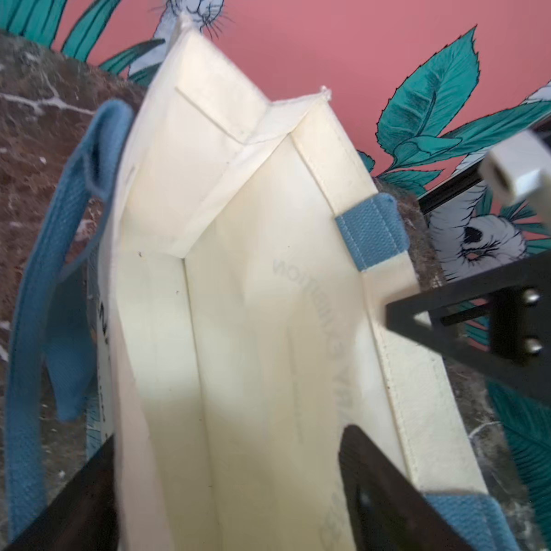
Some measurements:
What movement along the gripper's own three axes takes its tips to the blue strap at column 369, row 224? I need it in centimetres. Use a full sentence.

The fingertips will meet the blue strap at column 369, row 224 after a gripper-frame move of 8.0 cm to the right, 2.6 cm up and 11.3 cm forward.

